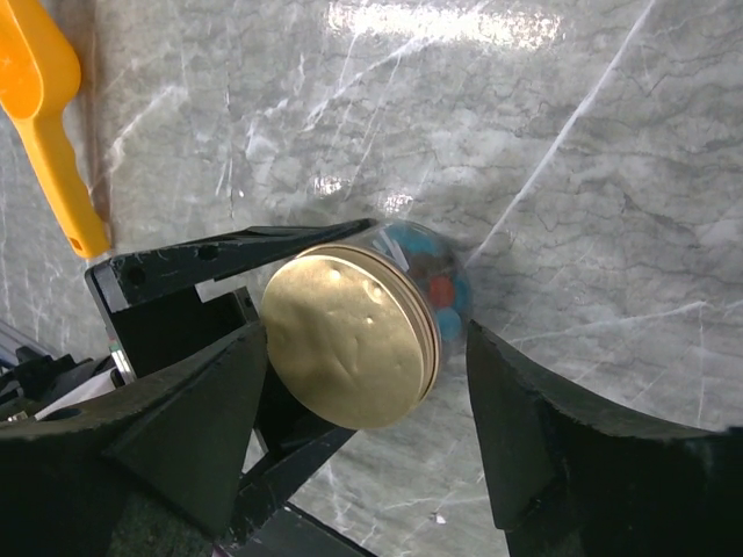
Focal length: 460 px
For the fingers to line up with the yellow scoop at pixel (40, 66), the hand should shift 21 cm to the left.
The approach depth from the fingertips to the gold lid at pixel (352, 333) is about 2 cm.
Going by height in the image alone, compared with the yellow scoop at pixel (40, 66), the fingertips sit lower.
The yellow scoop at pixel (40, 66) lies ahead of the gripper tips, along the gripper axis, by 20 cm.
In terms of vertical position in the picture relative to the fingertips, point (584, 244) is further up.
